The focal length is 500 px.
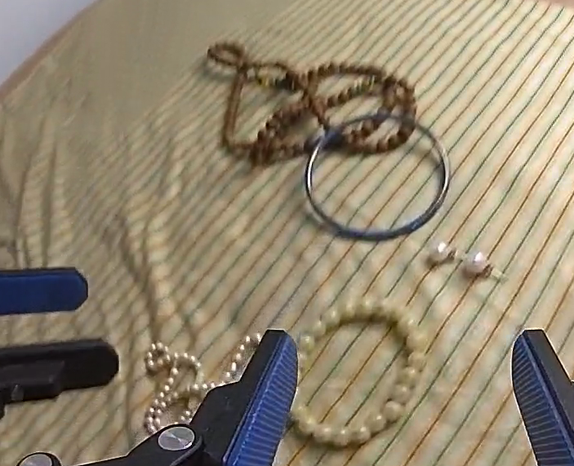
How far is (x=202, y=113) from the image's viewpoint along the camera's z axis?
314 millimetres

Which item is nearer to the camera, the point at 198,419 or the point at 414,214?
the point at 198,419

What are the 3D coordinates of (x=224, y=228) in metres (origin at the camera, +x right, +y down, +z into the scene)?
(-0.032, -0.002, 0.258)

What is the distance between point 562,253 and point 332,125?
0.134 m

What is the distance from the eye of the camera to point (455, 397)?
0.578ft

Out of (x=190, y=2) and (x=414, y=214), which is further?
(x=190, y=2)

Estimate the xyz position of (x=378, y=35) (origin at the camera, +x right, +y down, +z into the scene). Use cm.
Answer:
(5.6, -13.0, 30.9)

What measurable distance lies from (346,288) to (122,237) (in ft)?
0.453

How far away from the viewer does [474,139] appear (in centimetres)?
23.7

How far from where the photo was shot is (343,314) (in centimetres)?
20.9

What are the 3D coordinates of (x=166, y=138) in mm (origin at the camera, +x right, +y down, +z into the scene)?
(-79, -59, 312)

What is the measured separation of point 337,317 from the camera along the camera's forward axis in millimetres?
209

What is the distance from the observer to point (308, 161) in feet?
0.843

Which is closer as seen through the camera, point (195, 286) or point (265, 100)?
point (195, 286)

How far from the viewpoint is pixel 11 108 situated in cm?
41.8

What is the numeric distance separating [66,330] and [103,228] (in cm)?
6.5

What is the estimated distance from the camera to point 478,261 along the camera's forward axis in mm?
198

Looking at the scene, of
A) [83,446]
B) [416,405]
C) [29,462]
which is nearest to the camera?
[29,462]

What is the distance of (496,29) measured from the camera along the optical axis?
0.923ft

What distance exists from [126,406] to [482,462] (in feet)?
0.523

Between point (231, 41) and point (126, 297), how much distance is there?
20.1 cm

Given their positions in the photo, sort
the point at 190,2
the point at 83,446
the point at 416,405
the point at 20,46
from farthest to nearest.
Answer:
the point at 20,46
the point at 190,2
the point at 83,446
the point at 416,405

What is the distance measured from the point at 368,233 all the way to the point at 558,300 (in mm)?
89
